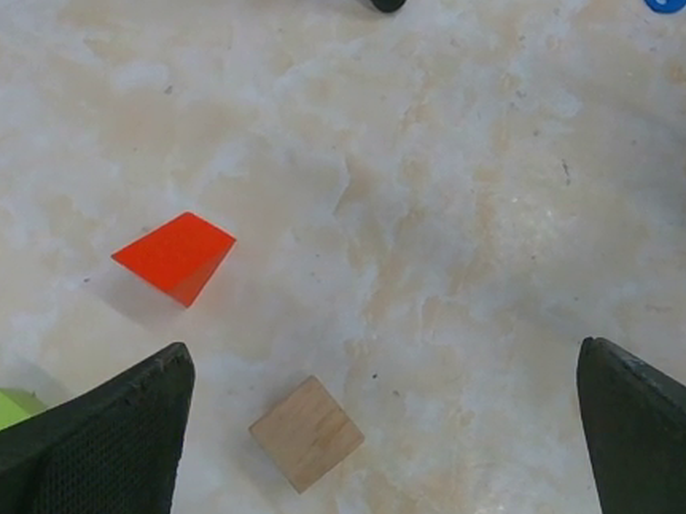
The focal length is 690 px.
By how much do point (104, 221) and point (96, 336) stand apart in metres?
0.048

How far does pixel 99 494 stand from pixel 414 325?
19.2 centimetres

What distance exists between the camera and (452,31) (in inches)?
12.33

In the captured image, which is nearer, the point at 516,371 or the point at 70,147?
the point at 516,371

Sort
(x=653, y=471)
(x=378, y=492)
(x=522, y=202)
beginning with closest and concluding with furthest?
(x=653, y=471) → (x=378, y=492) → (x=522, y=202)

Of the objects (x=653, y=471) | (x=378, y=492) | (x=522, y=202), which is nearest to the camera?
(x=653, y=471)

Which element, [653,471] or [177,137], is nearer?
[653,471]

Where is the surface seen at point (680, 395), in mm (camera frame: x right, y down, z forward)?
(56, 23, 111)

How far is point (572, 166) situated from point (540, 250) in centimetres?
4.1

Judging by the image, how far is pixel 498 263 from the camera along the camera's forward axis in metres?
0.286

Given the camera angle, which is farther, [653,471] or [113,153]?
[113,153]

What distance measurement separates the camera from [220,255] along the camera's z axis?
0.286m

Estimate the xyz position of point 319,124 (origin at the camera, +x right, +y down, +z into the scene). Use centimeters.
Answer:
(-1.0, -5.8, 30.4)

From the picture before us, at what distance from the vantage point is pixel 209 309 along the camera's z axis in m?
0.285

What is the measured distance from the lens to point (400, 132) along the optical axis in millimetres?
302

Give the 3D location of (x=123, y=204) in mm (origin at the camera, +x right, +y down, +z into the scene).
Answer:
(-92, -22, 297)

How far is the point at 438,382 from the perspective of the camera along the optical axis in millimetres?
274

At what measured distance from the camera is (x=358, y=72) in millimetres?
309

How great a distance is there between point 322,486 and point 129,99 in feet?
0.607

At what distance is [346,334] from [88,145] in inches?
5.47

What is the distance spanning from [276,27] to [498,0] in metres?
0.104

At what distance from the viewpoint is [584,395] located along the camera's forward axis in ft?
0.462

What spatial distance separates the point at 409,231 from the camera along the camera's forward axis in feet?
0.953
